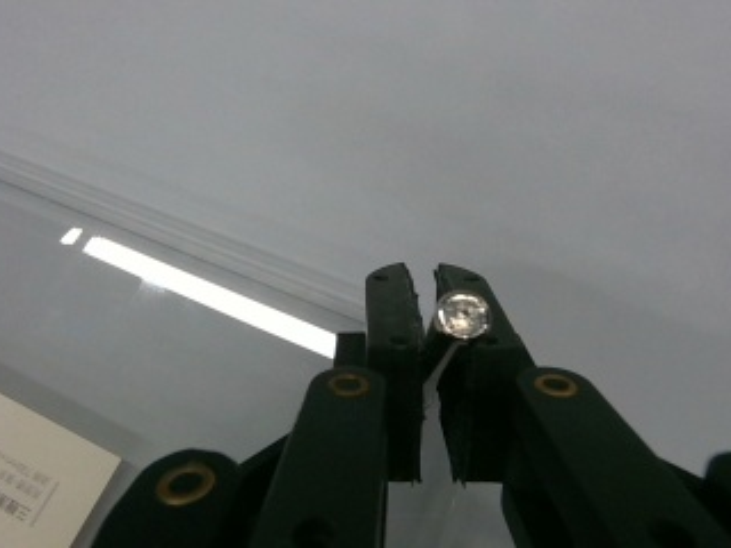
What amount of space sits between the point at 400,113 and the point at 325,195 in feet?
0.121

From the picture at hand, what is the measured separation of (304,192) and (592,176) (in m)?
0.083

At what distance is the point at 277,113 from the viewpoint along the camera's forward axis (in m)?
0.154

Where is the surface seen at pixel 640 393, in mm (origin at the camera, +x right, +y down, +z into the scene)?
(66, 29, 117)

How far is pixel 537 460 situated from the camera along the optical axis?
0.062 m

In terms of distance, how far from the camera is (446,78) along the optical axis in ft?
0.518

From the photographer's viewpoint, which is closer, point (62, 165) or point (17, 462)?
point (17, 462)

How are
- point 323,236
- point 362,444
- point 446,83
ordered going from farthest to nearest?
point 446,83, point 323,236, point 362,444

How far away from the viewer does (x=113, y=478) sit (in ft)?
0.371

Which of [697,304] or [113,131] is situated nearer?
[697,304]

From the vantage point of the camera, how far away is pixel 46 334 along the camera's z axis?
128mm

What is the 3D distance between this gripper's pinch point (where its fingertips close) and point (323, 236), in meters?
0.038

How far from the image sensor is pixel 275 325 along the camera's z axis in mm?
127

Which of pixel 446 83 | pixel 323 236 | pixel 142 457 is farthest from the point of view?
pixel 446 83

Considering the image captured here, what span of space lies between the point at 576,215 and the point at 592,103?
0.137ft

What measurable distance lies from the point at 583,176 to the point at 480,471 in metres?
0.097

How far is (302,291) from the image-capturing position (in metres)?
0.130

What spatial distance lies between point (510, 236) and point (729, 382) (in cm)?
6.3

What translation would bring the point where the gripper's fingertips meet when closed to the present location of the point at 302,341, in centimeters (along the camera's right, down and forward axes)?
(-2.7, 1.0, 1.3)

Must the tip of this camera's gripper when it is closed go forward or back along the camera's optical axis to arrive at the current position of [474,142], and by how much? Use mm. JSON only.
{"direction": "forward", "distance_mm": 36}

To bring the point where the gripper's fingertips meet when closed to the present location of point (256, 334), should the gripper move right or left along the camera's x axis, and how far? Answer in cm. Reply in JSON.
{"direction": "left", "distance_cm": 3.9}

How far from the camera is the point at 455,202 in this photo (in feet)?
0.459

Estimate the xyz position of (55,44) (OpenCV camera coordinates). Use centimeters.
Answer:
(-10.5, -7.8, 16.9)

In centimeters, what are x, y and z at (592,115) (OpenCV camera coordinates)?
(7.0, -4.9, 15.0)

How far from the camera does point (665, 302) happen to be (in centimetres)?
12.6

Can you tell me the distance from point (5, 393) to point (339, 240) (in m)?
0.090

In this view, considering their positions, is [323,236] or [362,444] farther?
[323,236]
